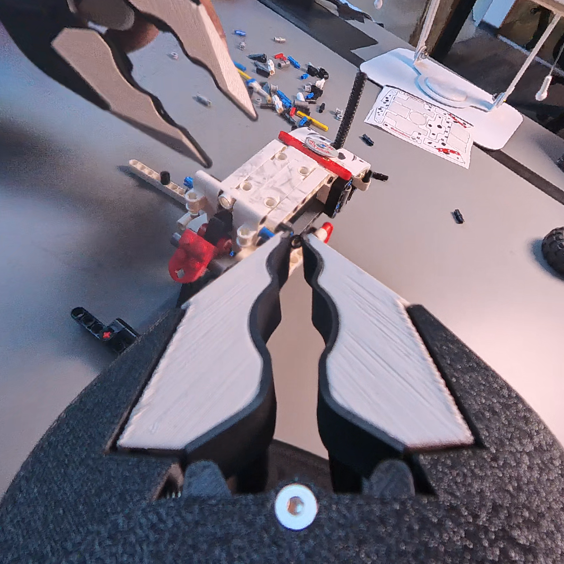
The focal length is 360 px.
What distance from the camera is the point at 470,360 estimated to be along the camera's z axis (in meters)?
0.079

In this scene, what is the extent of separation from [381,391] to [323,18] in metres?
0.688

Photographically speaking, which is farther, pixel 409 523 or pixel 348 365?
pixel 348 365

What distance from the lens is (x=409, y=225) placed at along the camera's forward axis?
0.333 m

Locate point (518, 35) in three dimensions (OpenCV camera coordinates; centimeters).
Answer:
(216.4, -225.4, 314.5)

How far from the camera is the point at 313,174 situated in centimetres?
21.0

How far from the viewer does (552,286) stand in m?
0.325

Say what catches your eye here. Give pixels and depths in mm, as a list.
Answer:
- white beam (152,175): 293 mm
- grey table (503,319): 290 mm
- part-built white Lego truck (274,187): 198 mm
- black ridged rod (349,107): 223 mm

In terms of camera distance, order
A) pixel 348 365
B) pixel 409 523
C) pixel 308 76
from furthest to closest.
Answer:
1. pixel 308 76
2. pixel 348 365
3. pixel 409 523

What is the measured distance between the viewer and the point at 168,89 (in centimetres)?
37.8

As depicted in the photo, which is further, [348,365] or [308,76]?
[308,76]

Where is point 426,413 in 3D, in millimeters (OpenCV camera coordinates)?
(28, 25, 68)

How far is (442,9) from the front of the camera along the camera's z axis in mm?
2155

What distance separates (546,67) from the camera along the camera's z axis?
288.5cm

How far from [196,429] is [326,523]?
2.8 cm

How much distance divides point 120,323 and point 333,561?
19.2 centimetres

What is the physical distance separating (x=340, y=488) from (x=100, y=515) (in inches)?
6.13

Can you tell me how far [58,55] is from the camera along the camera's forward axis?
0.206m
